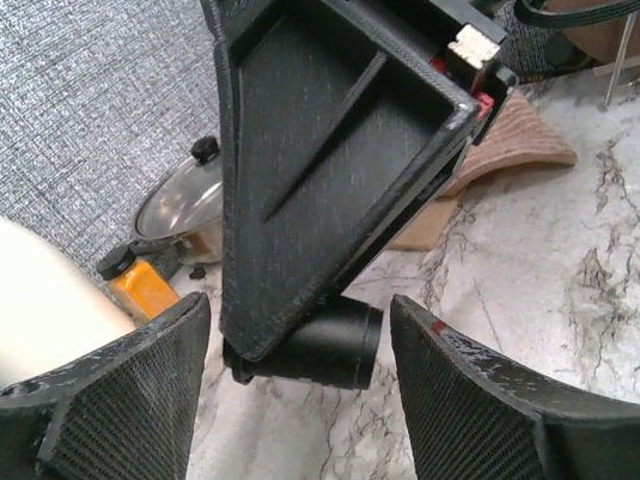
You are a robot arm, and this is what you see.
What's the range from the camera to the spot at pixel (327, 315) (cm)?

Close to 12.9 cm.

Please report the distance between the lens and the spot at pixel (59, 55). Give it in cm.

Looks like 58.8 cm.

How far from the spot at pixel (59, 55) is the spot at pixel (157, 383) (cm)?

approx 63.7 cm

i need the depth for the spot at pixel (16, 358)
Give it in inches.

It's roughly 16.4 in from the lens.

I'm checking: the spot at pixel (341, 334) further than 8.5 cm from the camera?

Yes

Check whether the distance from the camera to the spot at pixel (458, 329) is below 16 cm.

No

